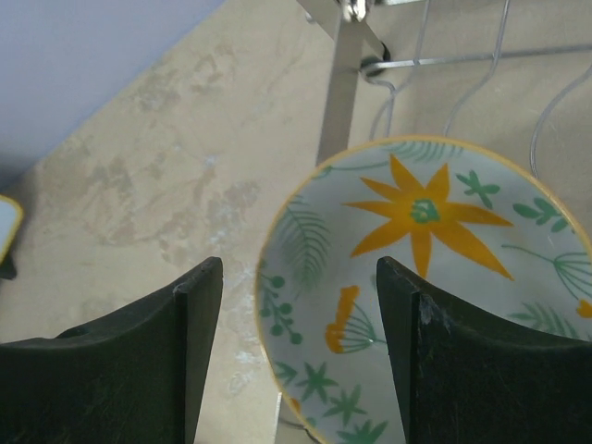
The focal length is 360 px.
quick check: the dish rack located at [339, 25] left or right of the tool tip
right
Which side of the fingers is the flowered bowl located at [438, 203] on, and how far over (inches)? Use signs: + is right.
2.2
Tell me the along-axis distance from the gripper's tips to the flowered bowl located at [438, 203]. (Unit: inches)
0.7
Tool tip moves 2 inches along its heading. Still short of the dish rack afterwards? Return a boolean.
True
